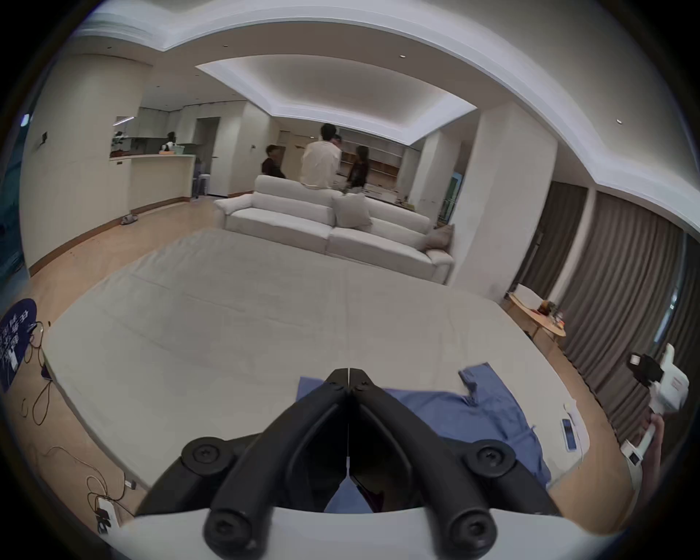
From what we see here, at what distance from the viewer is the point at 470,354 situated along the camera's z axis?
705 mm

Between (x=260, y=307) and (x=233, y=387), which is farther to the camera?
(x=260, y=307)

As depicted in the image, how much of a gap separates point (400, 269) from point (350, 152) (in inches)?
186.39

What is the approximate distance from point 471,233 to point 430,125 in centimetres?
274.7

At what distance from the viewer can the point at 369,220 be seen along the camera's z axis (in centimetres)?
243.6

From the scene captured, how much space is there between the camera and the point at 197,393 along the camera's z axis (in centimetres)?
30.4

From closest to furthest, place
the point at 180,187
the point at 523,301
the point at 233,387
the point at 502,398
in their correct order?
the point at 233,387 < the point at 502,398 < the point at 523,301 < the point at 180,187

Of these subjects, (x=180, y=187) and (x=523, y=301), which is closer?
(x=523, y=301)

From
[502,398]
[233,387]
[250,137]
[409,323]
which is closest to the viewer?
[233,387]

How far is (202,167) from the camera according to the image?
386.8cm

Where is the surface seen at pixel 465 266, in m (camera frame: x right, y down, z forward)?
(1.174, -0.148, 1.897)

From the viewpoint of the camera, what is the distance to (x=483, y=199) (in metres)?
1.668

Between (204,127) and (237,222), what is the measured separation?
4.404 m

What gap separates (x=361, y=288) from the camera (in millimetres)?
962

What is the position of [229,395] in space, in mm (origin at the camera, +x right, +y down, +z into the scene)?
(-246, 235, 336)

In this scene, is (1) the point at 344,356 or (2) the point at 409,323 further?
(2) the point at 409,323

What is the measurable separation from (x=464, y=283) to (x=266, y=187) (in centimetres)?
259.8

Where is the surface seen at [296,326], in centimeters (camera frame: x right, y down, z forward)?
(-16.1, 13.5, 59.7)

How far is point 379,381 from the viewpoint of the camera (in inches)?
19.57

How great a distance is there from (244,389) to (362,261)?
1.809 metres

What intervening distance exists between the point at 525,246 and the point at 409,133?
12.850ft

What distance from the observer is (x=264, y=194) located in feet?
7.683

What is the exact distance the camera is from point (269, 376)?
16.39 inches
